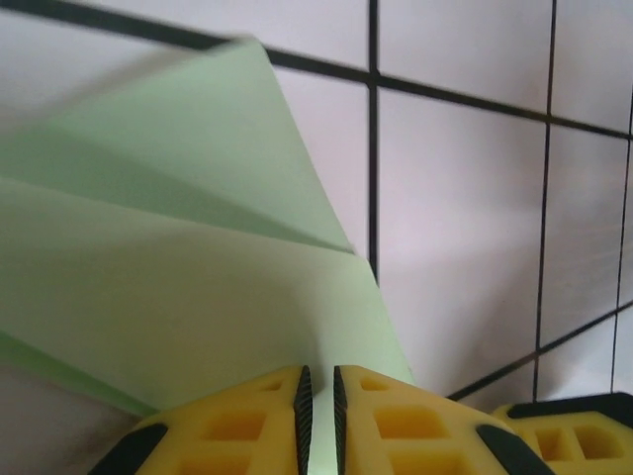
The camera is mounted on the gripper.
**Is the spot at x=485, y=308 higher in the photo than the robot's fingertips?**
Yes

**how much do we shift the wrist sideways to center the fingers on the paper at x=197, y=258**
Left 25 millimetres

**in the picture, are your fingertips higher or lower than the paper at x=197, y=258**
Lower

